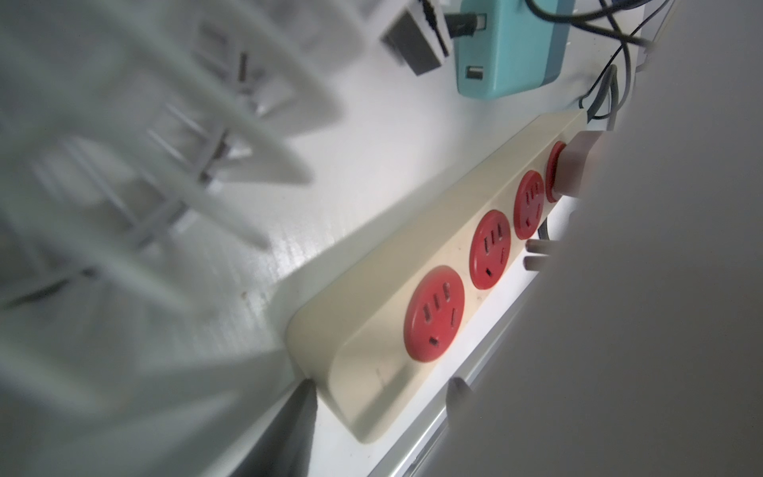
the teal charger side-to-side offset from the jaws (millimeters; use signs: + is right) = 57
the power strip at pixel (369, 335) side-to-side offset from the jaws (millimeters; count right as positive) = -4
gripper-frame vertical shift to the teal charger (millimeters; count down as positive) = -100
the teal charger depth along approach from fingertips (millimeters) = 77
